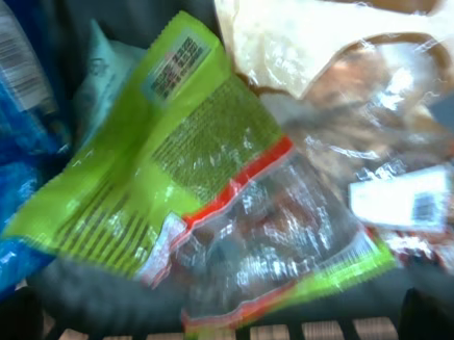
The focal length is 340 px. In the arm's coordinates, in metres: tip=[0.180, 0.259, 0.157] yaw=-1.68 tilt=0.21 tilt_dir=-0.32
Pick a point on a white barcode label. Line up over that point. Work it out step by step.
White barcode label: at (0, 37)
Going straight down, the gripper lands at: (205, 184)
Offset right in the image ≈ -0.101 m
Offset up in the image ≈ 0.086 m
Image right, in the arm's axes = (cos(yaw), sin(yaw)) = (cos(-1.68), sin(-1.68)) = (-0.109, -0.994)
Image up, in the arm's axes = (-sin(yaw), cos(yaw)) = (0.994, -0.109)
Move = offset right × image right + offset up × image up = -0.101 × (-0.109, -0.994) + 0.086 × (0.994, -0.109) = (0.096, 0.091) m
New position = tip + move = (0.180, 0.259) + (0.096, 0.091) = (0.276, 0.350) m
Length of the move = √(0.096² + 0.091²) = 0.132 m
Lined up to begin with (within 0.02 m)? 0.132 ≥ 0.02, so no
